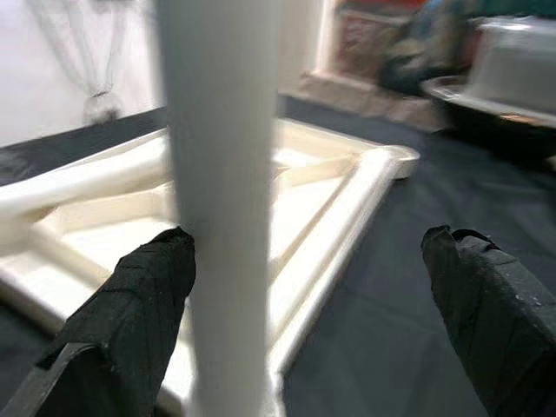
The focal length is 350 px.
[request] Would you say the surface at column 120, row 295 is behind the surface at column 215, row 232, depth-wise, from the camera's view?
[reply] No
[request] What's the depth of the surface at column 167, row 43 in this frame?
[reply] 3.5 in
[request] Tell me the distance from the camera to the surface at column 215, row 268.
[reply] 4.4 in
[request] Estimate depth: the surface at column 193, row 142.
[reply] 3.8 in
[request] what is distance of the surface at column 253, row 150 to the camera
[reply] 4.0 in
[request] How far is the surface at column 278, row 64 from where the picture was taken?
[reply] 4.1 in
